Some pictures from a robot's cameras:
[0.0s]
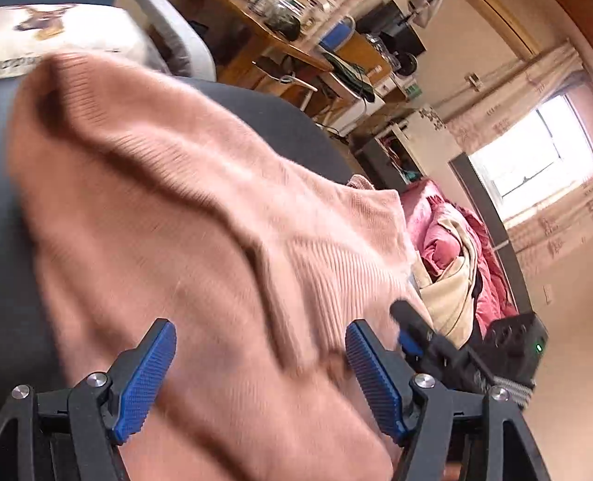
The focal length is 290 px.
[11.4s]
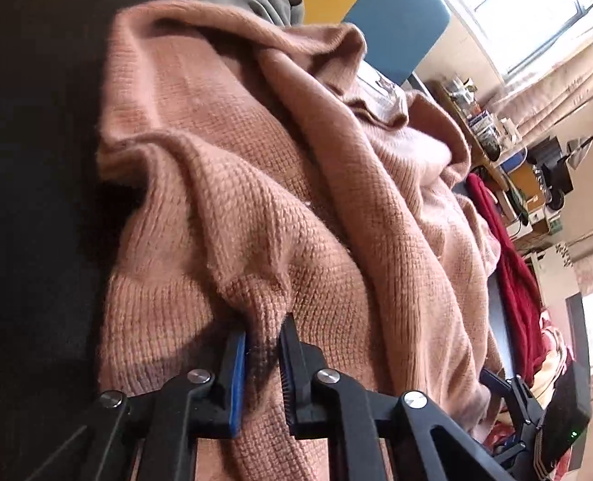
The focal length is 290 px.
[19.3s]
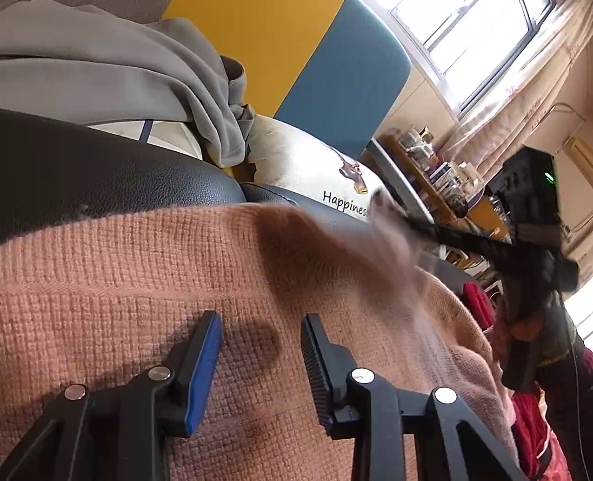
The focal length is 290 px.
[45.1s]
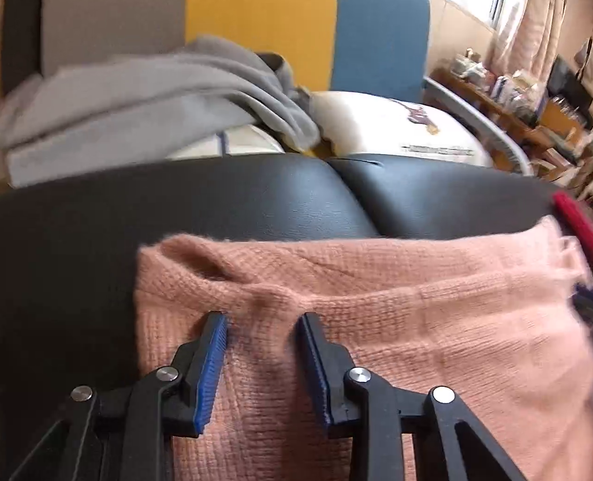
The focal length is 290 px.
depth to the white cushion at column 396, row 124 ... 561 millimetres
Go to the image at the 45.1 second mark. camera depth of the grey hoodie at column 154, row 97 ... 371 millimetres
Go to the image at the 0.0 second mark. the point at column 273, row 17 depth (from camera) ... 722 millimetres
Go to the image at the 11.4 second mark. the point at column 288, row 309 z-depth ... 121 millimetres
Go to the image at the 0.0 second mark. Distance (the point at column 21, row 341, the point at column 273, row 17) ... 1006 millimetres
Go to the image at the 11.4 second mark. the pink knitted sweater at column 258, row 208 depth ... 116 millimetres
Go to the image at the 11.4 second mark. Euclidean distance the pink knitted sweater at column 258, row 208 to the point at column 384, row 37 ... 1018 millimetres
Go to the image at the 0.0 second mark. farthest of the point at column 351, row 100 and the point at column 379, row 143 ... The point at column 379, row 143
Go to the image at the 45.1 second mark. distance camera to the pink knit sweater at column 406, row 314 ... 123 millimetres
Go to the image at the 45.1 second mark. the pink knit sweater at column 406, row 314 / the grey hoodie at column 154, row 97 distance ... 449 millimetres
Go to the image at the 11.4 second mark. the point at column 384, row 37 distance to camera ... 784 millimetres
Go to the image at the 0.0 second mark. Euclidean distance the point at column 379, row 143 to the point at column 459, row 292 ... 1786 millimetres
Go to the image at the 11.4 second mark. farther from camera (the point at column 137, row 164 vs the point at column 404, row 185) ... The point at column 404, row 185
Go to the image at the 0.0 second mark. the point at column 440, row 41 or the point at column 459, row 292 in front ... The point at column 459, row 292
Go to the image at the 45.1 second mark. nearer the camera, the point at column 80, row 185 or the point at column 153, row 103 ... The point at column 80, row 185
